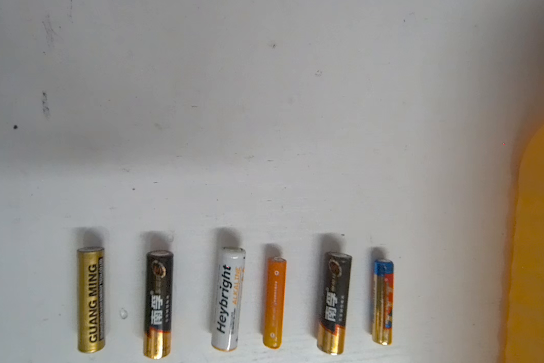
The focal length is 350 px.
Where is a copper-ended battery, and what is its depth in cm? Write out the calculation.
Position in the image: (159, 258)
Endpoints: (157, 359), (160, 251)
Size in the image = √((160 - 157)² + (359 - 251)²) = 108 px
Physical size ≈ 5.2 cm
Distance from the camera = focal length · physical size / size in the image = 350 · 5.2 / 108 = 16.9 cm
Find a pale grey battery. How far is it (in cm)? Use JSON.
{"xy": [231, 255], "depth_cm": 17.7}
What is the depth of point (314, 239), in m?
0.193
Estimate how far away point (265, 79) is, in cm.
18.9
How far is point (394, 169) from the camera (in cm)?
19.6
